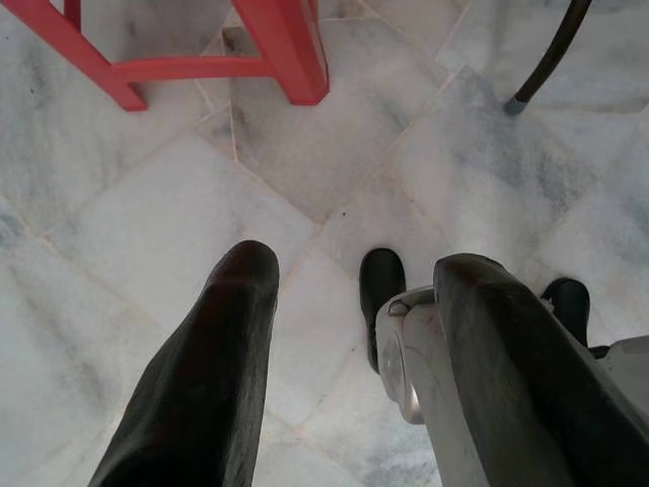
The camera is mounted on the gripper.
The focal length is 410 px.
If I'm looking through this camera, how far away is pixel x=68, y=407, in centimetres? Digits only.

67.1

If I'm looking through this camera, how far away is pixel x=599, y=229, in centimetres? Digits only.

62.3

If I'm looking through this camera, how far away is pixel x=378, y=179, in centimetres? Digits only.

63.1

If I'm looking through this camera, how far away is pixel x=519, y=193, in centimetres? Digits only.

62.6

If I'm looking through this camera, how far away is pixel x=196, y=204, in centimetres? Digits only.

64.4

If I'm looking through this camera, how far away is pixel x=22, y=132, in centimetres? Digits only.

65.0

